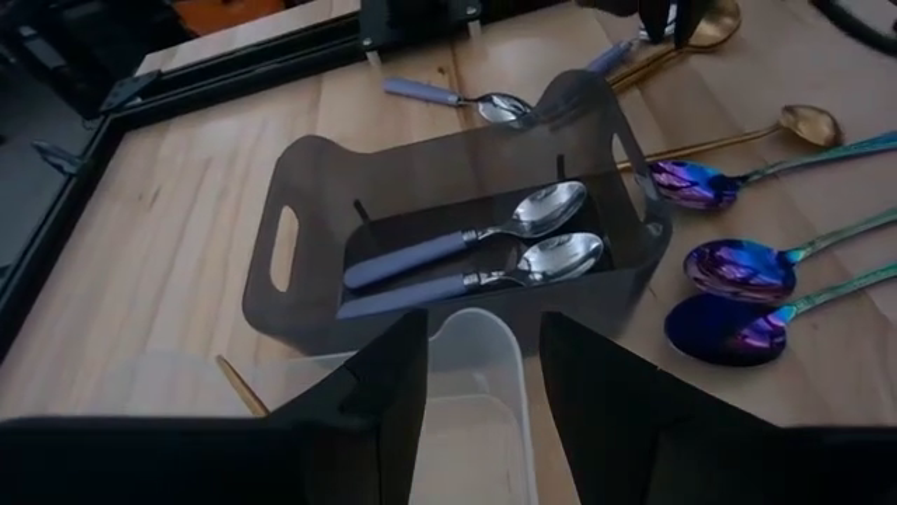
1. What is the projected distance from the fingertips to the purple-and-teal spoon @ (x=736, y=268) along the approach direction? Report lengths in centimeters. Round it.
11 centimeters.
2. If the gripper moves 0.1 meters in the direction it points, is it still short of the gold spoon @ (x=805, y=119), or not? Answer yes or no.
Yes.
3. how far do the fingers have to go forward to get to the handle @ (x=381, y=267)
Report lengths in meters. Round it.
0.18 meters.
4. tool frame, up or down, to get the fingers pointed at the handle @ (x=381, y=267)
Down.
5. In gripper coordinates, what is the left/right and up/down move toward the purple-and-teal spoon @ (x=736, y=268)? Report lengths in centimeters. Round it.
13 centimeters to the right and 3 centimeters down.
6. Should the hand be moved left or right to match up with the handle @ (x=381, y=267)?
Left.
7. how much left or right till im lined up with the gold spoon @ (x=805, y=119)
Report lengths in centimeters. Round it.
21 centimeters to the right.
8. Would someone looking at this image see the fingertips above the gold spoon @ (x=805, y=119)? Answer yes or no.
No.
